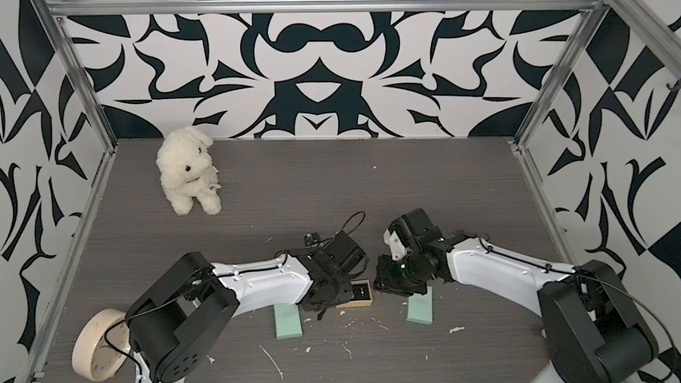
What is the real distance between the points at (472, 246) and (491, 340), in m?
0.352
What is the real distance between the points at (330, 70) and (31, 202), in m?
0.747
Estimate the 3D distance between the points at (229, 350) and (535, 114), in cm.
98.5
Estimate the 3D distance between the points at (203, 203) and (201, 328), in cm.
60.1
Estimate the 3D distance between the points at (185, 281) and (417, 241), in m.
0.410
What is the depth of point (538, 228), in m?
1.077
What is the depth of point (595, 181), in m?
0.984
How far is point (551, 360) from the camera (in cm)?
50.8
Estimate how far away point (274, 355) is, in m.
0.861
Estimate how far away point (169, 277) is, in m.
0.522
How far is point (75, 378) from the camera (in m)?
0.778
